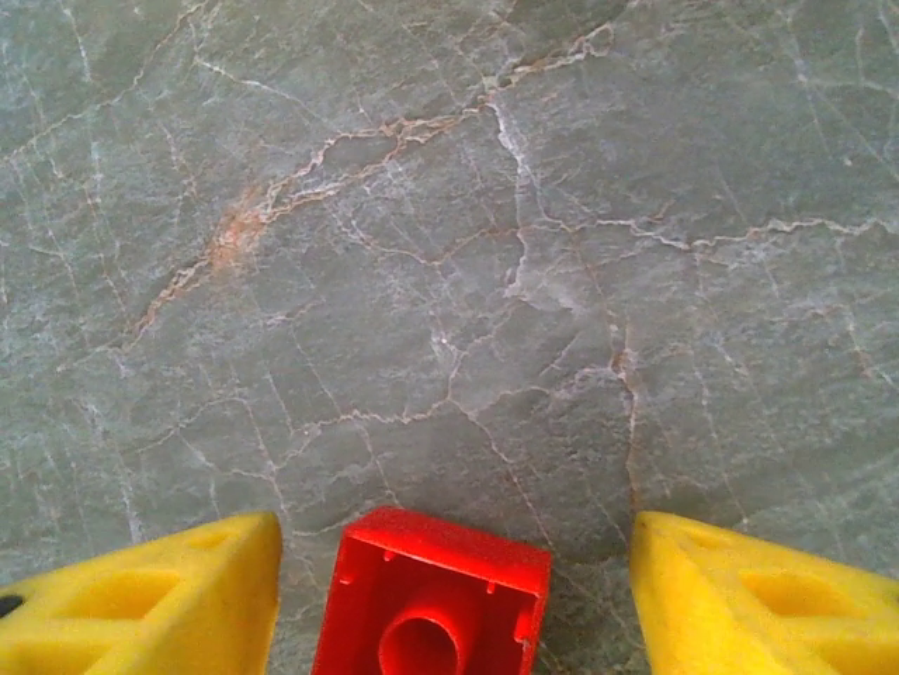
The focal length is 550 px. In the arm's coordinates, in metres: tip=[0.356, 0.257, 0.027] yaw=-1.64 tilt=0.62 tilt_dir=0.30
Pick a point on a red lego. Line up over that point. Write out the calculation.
Red lego: at (431, 596)
Where the gripper would land: (457, 539)
Gap right in the picture ≈ -0.002 m
Gap up in the picture ≈ -0.006 m
Picture right, in the arm's axes = (cos(yaw), sin(yaw)) = (cos(-1.64), sin(-1.64)) = (-0.069, -0.998)
Picture up, in the arm's axes = (-sin(yaw), cos(yaw)) = (0.998, -0.069)
Move = gap right * picture right + gap up * picture up = -0.002 * (-0.069, -0.998) + (-0.006) * (0.998, -0.069) = (-0.006, 0.002) m
Goal = tip + move = (0.356, 0.257) + (-0.006, 0.002) = (0.350, 0.259) m
Distance to move = sqrt((-0.006)^2 + 0.002^2) = 0.006 m
Already lined up (within 0.02 m)? 0.006 < 0.02, so yes
